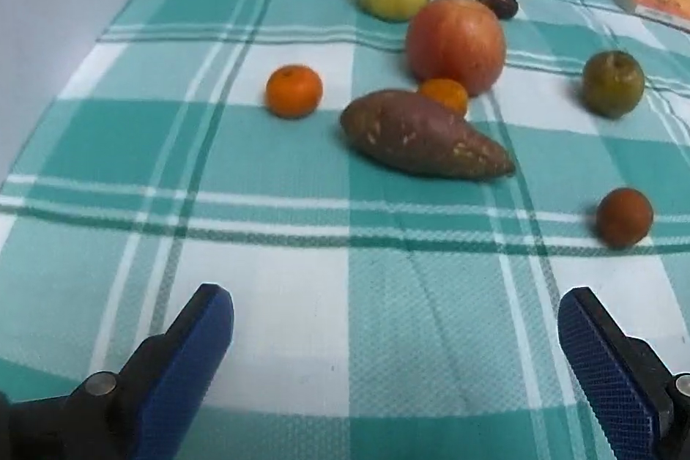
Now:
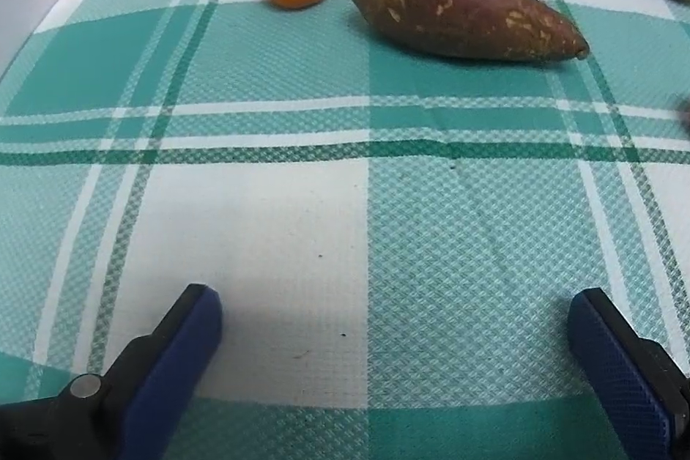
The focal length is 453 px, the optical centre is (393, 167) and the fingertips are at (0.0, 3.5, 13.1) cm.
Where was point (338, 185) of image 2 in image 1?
[326, 266]
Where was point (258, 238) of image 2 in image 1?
[267, 300]
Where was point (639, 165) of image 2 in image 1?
[546, 258]
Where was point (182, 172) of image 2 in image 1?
[207, 247]
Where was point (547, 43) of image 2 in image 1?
[483, 166]
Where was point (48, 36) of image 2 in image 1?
[72, 106]
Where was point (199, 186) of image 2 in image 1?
[221, 259]
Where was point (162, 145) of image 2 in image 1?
[189, 224]
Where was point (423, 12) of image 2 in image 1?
[393, 140]
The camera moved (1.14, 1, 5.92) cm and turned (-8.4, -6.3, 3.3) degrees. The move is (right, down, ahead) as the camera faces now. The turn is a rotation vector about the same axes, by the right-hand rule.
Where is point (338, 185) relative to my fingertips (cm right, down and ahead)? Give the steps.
Same point in image 1: (326, 266)
Lens distortion: small
Without the rotation = (326, 266) rotated by (8.4, 6.3, -3.3) degrees = (381, 200)
Shift in x = 381 - 338 = 43 px
Pixels from centre = 381 - 393 = -12 px
Depth = (focal length * move right - pixels from centre * move ahead) / shift = (453 * 1.14 - (-12) * 5.92) / 43 = (516.42 - (-71.04)) / 43 = 587.46 / 43 = 13.7 cm
Right of the camera = (x - centre x) * depth / focal length = (338 - 393) * 13.7 / 453 = -1.7 cm
Down from the camera = (y - centre y) * depth / focal length = (185 - 167) * 13.7 / 453 = 0.5 cm
From the fingertips = (right, down, depth) - fingertips = (-1.7, 0.5, 13.7) - (0.0, 3.5, 13.1) = (-1.7, -3.0, 0.6) cm
Is that point where the fingertips would close? no
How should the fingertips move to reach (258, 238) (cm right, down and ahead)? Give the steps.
Same point in image 1: (267, 300)
Lens distortion: small
Without the rotation = (267, 300) rotated by (8.4, 6.3, -3.3) degrees = (328, 233)
Shift in x = 328 - 258 = 70 px
Pixels from centre = 328 - 393 = -65 px
Depth = (focal length * move right - pixels from centre * move ahead) / shift = (453 * 1.14 - (-65) * 5.92) / 70 = (516.42 - (-384.8)) / 70 = 901.22 / 70 = 12.9 cm
Right of the camera ≈ -4.0 cm
Down from the camera ≈ 2.1 cm
From the fingertips = (right, down, depth) - fingertips = (-4.0, 2.1, 12.9) - (0.0, 3.5, 13.1) = (-4.0, -1.4, -0.2) cm
Is that point where the fingertips would close? maybe
